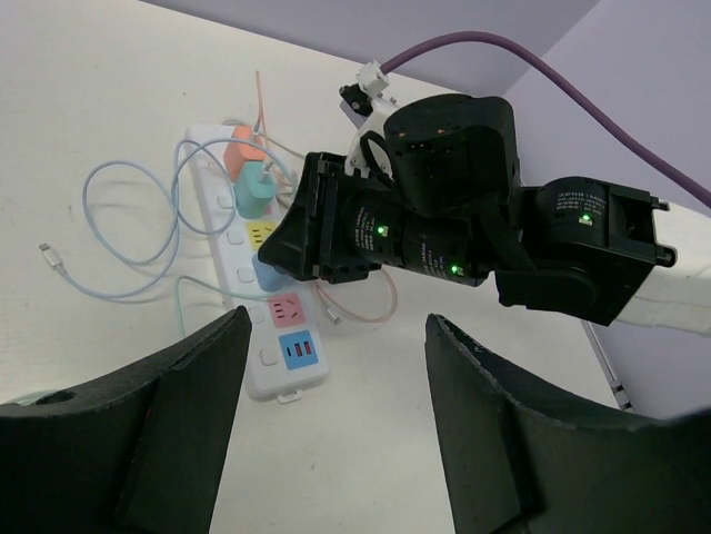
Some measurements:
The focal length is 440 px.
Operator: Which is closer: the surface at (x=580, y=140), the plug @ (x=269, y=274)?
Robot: plug @ (x=269, y=274)
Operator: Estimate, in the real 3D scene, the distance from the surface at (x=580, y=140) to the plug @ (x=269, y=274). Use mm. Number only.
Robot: 681
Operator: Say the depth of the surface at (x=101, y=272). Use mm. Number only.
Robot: 389
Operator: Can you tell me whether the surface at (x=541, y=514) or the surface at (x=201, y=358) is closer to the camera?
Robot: surface at (x=541, y=514)
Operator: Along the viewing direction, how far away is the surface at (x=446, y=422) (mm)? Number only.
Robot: 116
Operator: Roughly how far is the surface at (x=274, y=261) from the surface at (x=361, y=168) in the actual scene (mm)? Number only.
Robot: 118
